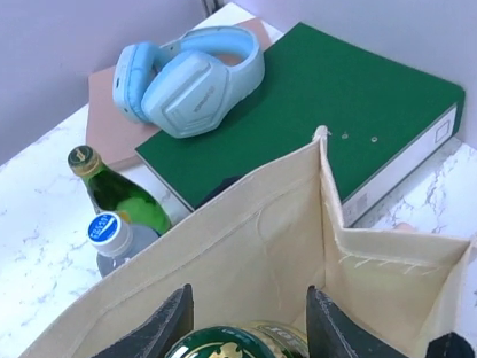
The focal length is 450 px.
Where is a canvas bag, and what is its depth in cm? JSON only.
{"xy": [271, 238], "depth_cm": 31.1}
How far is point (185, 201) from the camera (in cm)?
54.1
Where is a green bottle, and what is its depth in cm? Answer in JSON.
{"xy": [112, 192], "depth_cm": 44.9}
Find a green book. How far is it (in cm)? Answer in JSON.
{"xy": [388, 111], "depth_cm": 51.9}
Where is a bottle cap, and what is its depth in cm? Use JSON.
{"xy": [84, 160], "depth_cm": 41.0}
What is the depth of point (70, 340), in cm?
26.6
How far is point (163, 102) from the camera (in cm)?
53.8
